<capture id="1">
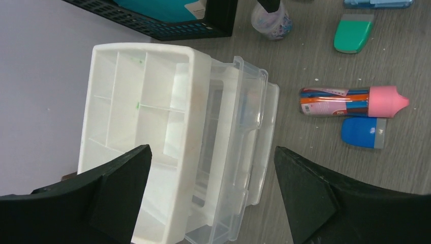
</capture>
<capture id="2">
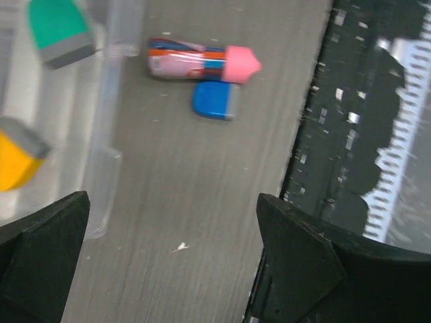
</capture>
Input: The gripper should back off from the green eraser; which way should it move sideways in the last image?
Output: Right
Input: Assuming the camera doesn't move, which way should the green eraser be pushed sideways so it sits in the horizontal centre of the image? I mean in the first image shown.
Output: Left
